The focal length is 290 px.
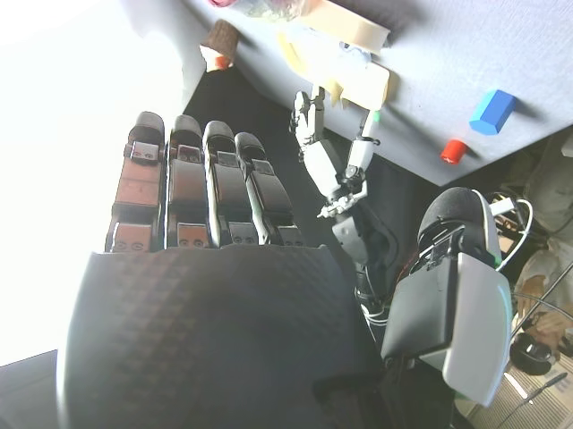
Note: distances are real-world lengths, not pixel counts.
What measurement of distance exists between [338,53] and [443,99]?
158 millimetres

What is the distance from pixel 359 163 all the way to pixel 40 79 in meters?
0.528

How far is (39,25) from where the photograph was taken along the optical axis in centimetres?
39.7

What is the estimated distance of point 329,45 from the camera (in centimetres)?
39.6

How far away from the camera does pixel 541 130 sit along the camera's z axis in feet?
1.018

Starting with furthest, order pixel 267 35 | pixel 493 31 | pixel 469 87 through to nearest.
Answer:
pixel 267 35 > pixel 469 87 > pixel 493 31

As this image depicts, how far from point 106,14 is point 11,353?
25.55 inches

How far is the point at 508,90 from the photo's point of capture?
283mm

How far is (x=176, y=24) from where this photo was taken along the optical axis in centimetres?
54.4

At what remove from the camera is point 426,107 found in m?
0.417

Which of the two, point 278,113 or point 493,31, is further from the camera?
point 278,113

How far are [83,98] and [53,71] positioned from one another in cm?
5.8

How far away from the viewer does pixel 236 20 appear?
492mm

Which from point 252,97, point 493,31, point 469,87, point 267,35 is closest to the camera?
point 493,31

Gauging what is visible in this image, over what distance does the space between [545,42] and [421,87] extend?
171mm

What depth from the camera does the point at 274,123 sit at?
2.780 feet

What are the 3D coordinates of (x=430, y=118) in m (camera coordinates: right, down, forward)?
(0.223, -0.176, 0.441)

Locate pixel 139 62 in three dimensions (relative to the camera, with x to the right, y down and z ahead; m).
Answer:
(-0.283, -0.320, 0.524)

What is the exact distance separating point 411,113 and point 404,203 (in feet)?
1.518

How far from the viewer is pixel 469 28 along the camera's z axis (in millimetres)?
241

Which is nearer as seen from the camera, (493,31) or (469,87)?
(493,31)

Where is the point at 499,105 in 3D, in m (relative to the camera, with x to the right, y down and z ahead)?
(0.218, -0.129, 0.283)

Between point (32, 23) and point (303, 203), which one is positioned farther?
point (303, 203)
